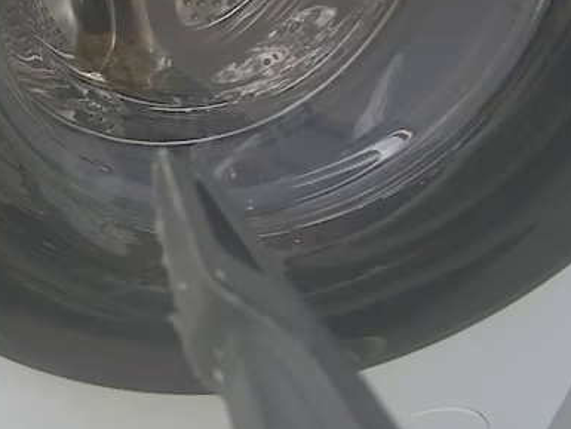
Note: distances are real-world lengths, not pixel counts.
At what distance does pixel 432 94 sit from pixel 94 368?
259mm

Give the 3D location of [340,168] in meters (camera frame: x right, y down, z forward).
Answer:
(0.031, -0.029, 0.480)

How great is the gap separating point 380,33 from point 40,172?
0.726 feet

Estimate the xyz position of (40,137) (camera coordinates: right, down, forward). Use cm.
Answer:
(-13.1, -4.1, 38.9)

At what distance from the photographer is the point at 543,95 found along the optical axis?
0.456 meters

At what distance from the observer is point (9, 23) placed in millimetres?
356

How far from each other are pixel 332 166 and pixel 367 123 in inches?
1.30

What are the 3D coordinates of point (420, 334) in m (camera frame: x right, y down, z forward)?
(0.077, 0.072, 0.506)

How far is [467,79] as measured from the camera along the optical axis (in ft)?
1.509

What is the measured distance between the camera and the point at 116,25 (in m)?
0.408

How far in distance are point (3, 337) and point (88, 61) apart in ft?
0.564

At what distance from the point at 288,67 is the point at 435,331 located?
7.27 inches

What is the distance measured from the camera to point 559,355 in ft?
2.144

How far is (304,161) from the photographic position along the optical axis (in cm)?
48.0

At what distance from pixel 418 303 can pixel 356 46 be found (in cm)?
16.0

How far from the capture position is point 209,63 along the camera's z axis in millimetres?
447

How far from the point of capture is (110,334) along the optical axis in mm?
447

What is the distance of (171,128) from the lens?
45.2 cm

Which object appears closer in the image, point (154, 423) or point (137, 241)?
point (137, 241)
